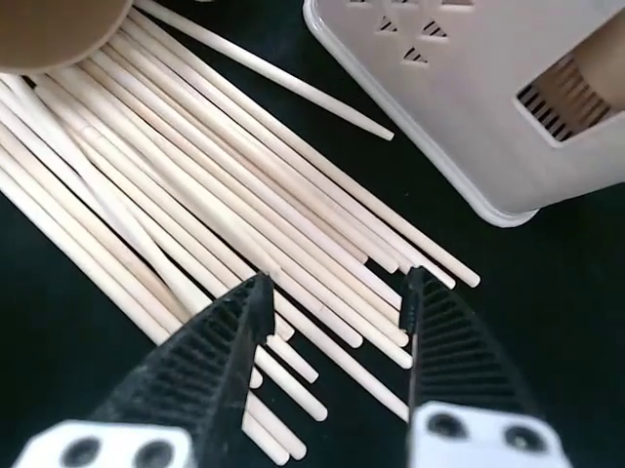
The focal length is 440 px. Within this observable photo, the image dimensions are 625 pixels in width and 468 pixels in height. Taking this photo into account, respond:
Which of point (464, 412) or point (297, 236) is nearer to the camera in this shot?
point (464, 412)

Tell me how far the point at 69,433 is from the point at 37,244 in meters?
0.11

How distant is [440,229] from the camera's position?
0.19 metres

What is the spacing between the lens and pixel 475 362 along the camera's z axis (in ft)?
0.31

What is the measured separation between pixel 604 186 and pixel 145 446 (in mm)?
153

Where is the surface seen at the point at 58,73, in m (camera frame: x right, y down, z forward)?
(-0.098, -0.061, 0.176)

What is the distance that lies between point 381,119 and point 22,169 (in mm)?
146

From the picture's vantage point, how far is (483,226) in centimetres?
19.7

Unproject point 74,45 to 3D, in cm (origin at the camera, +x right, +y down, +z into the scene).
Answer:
(-8.7, -6.9, 16.8)

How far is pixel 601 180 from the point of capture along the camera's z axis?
0.14m

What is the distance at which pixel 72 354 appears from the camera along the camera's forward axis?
0.517ft

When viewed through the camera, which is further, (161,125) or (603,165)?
(161,125)

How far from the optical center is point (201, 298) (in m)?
0.17

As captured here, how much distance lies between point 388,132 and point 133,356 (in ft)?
0.45

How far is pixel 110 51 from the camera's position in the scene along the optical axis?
18.2 centimetres

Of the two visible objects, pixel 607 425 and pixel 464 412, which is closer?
pixel 464 412

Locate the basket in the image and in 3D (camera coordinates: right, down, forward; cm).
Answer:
(469, 118), at (6.1, -4.2, 16.8)

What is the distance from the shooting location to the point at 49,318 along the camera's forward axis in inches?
6.25
